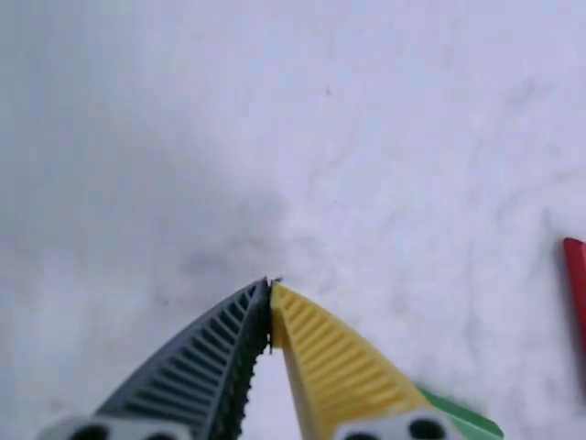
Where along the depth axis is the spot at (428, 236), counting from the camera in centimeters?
13.9 cm
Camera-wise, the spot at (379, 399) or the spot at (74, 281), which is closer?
the spot at (379, 399)
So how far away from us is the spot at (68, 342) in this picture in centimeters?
14.4 cm
